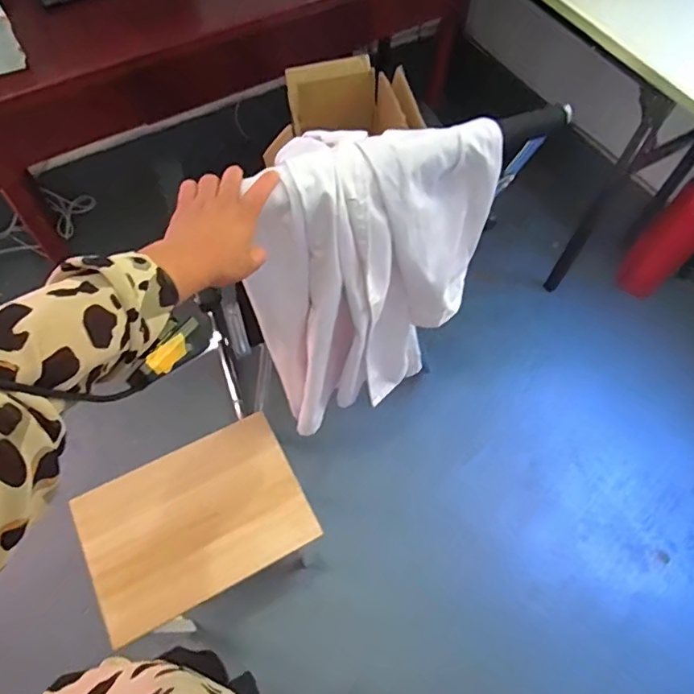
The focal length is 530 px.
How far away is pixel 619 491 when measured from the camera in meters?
1.296

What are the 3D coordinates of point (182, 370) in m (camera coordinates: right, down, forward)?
(-0.421, 0.061, 1.355)

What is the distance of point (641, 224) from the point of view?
151.0cm

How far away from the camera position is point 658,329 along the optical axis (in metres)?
1.643

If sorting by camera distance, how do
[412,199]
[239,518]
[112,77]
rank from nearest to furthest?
[412,199], [239,518], [112,77]

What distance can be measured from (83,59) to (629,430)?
1.484 meters

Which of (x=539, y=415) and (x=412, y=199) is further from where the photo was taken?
(x=539, y=415)

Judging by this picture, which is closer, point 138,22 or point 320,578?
point 138,22

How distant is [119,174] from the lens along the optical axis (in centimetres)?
167.4

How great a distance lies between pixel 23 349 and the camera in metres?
0.299

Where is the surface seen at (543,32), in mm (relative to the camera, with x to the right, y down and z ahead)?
(453, -727, 1225)

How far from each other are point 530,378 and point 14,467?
4.548ft

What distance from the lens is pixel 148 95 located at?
100.1 cm

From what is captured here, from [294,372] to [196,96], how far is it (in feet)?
2.121

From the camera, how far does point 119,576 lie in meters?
0.792

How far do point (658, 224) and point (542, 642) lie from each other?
3.514ft

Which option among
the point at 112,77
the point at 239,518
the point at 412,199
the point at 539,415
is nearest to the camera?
the point at 412,199

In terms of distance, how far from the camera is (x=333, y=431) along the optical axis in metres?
1.323

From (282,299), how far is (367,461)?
726 millimetres

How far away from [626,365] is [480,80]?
921 mm

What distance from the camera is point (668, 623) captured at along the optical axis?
3.721 ft

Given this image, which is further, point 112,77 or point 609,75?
point 609,75

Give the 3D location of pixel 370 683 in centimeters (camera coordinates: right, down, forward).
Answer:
(5.0, 70.7, 111.4)
